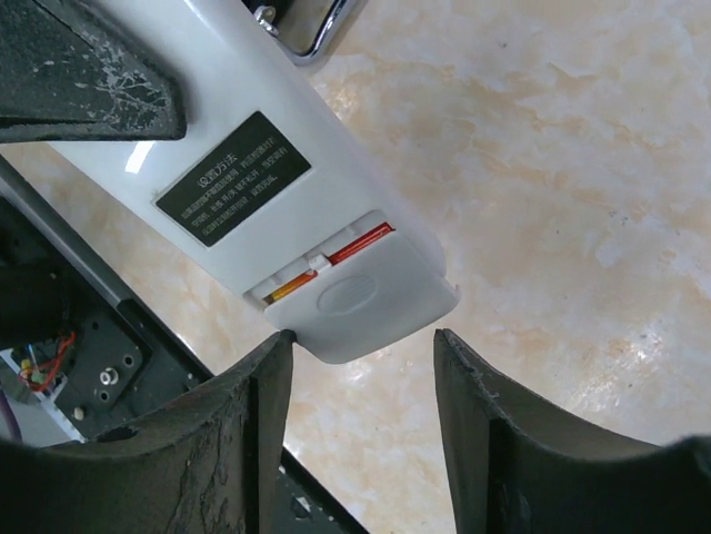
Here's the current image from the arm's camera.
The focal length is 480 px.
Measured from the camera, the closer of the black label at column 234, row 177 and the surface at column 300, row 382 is the black label at column 234, row 177.
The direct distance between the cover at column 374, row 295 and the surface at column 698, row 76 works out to 24.1 centimetres.
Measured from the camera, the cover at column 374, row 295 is 13.1 centimetres away.
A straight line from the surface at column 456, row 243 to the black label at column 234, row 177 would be 20.8 centimetres long.
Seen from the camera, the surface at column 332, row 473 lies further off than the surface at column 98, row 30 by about 25.3 centimetres.
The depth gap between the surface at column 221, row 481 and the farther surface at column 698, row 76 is 17.2 centimetres.
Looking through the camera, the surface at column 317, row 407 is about 33.9 centimetres away.
